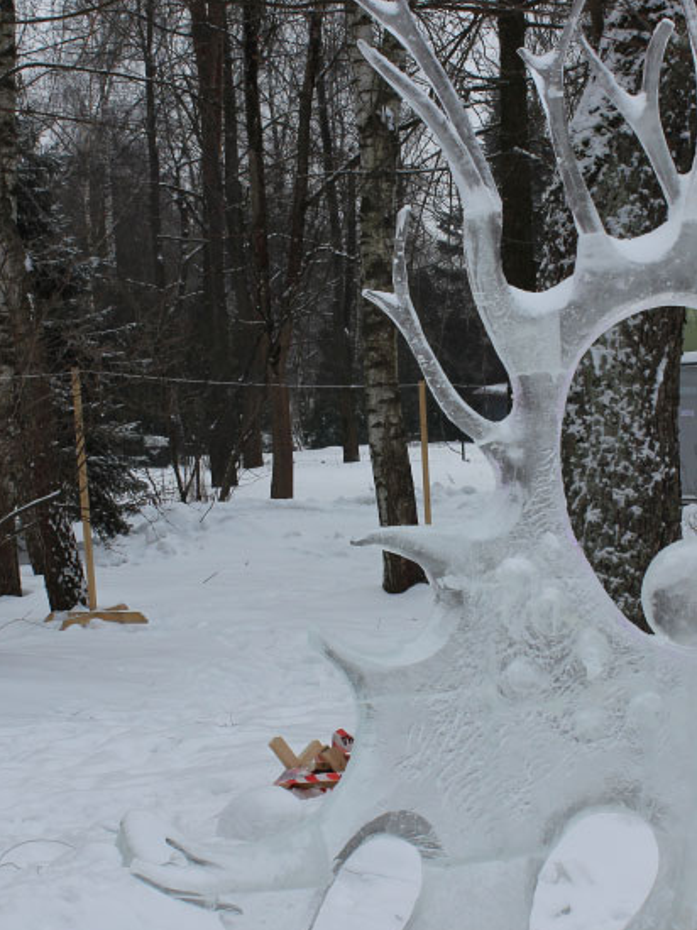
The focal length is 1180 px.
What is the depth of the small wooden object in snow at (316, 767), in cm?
484.8
